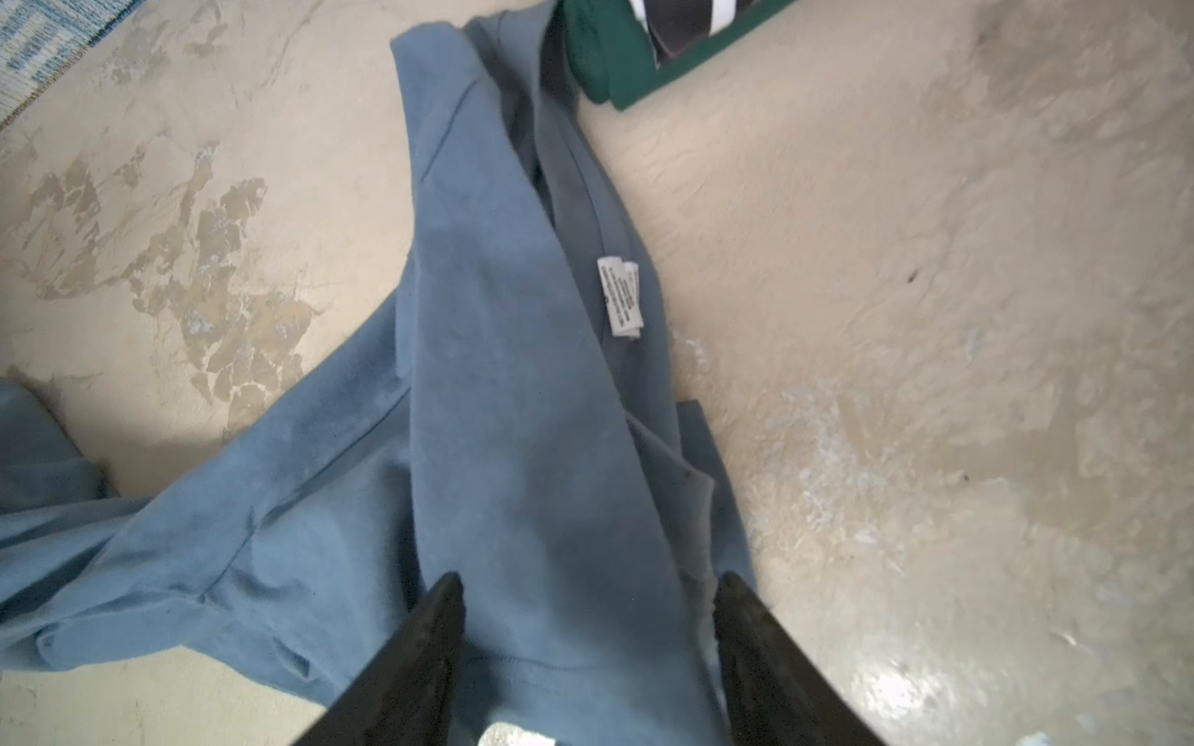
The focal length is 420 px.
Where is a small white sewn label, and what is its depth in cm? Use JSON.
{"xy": [615, 281], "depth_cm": 14.9}
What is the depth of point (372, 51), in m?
0.231
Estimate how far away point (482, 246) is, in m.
0.142
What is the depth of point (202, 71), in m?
0.274
